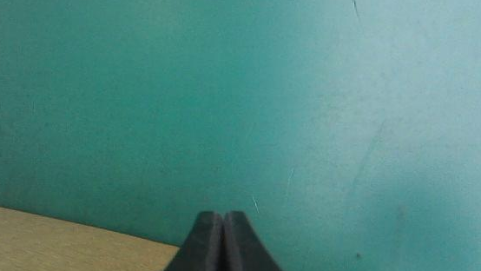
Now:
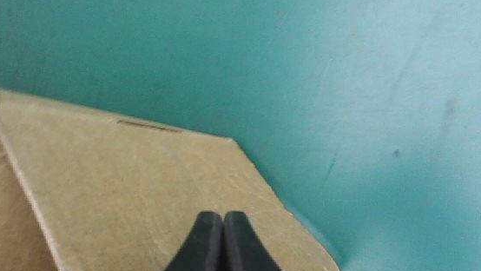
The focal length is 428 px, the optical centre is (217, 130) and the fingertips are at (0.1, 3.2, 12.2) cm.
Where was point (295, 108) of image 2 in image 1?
[266, 214]
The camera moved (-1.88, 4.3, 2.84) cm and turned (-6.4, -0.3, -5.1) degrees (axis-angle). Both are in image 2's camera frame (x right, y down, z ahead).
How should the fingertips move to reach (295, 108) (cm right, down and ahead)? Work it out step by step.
Match in image 1: (266, 214)
Lens distortion: small
With the camera's turn undone = (266, 214) rotated by (6.4, 0.3, 5.1) degrees = (262, 169)
Shift in y = 169 − 108 = 61 px
Pixels from centre = 169 − 130 = 39 px
Depth = (focal length × move down − pixels from centre × move ahead) ÷ shift = (428 × 4.3 − 39 × 2.84) ÷ 61 = (1840.4 − 110.76) ÷ 61 = 1729.64 ÷ 61 = 28.4 cm
Right of the camera = (x − centre x) × depth ÷ focal length = (295 − 217) × 28.4 ÷ 428 = 5.2 cm
Down from the camera = (y − centre y) × depth ÷ focal length = (108 − 130) × 28.4 ÷ 428 = -1.5 cm
From the fingertips = (right, down, depth) − fingertips = (5.2, -1.5, 28.4) − (0.1, 3.2, 12.2) = (5.1, -4.7, 16.2) cm
Is that point where the fingertips would close? no
